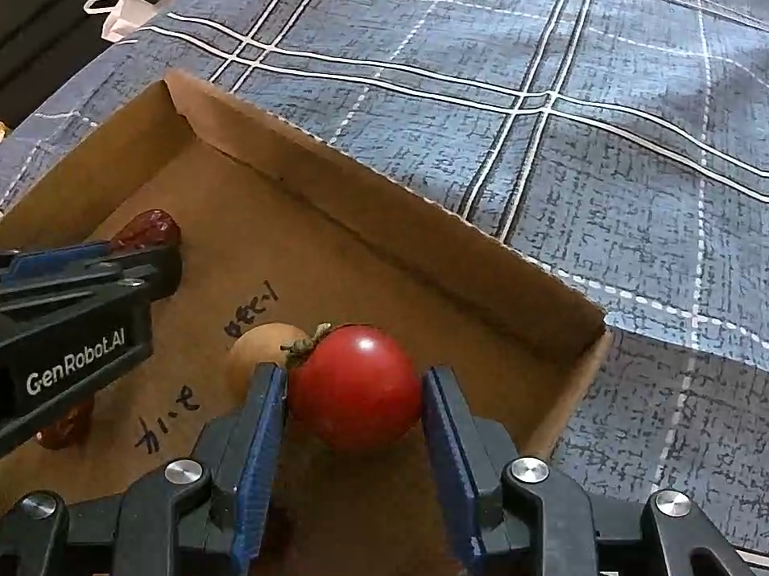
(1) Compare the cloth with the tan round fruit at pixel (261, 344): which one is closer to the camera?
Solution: the tan round fruit
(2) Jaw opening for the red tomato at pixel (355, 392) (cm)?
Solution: around 2.9 cm
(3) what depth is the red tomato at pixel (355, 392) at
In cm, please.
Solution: around 10.7 cm
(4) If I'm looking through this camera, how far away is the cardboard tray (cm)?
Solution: around 18.3 cm
